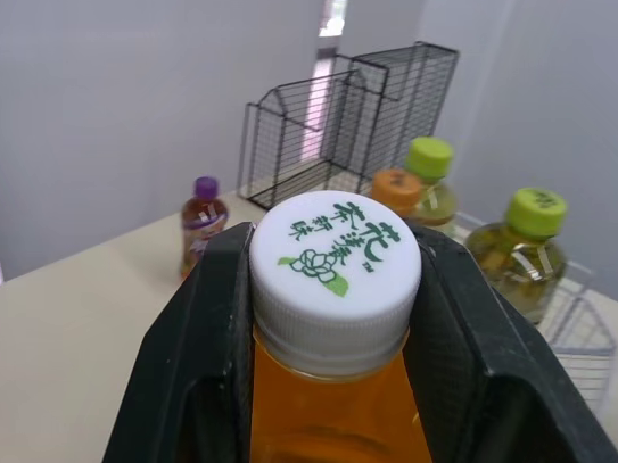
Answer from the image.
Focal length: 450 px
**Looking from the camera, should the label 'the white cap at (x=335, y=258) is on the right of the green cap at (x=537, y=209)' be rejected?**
yes

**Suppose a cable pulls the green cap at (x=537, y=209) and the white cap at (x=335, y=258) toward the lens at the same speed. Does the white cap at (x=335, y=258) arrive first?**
yes

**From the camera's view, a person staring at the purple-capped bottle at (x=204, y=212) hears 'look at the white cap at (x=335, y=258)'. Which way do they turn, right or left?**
right

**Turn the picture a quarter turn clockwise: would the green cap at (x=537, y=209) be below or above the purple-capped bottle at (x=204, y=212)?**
below

